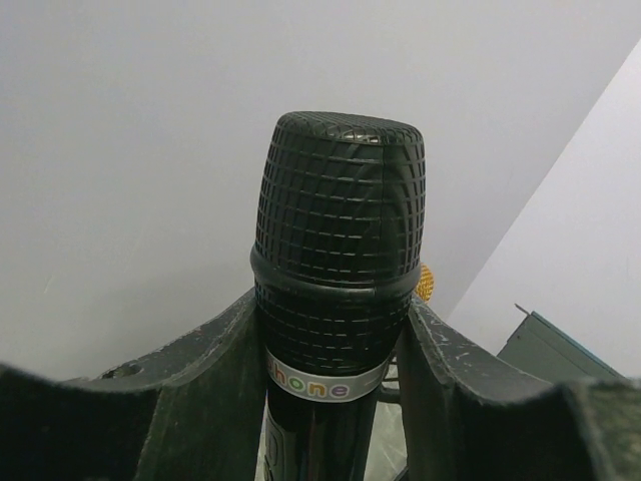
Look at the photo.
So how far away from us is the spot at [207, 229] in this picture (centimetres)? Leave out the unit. 30.7
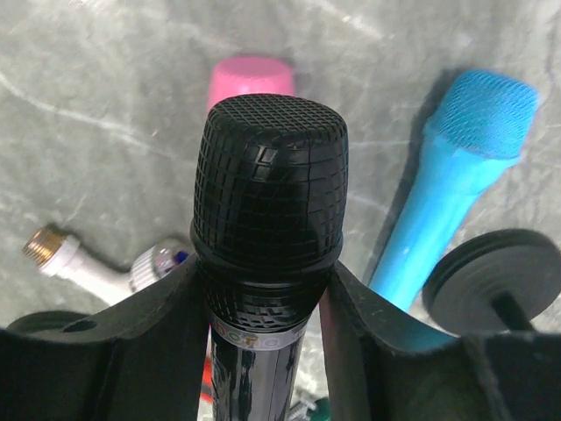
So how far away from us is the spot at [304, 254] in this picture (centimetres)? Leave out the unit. 10.6
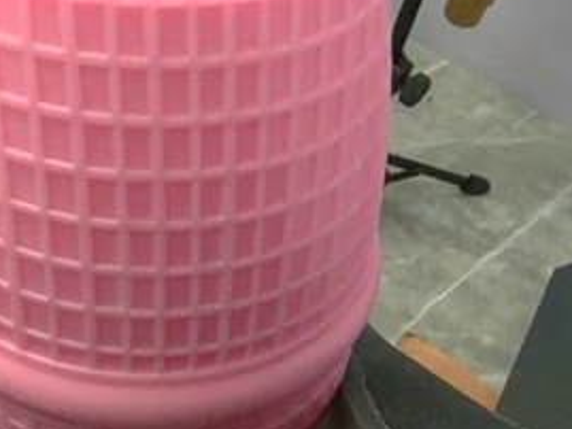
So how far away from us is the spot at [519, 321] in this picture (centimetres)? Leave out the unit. 65.4
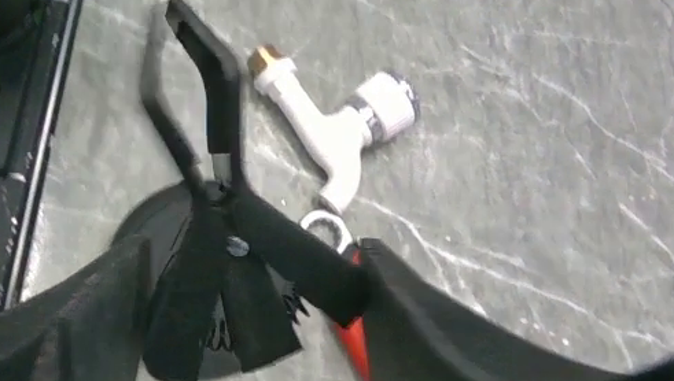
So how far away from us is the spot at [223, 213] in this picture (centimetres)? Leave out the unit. 11.9
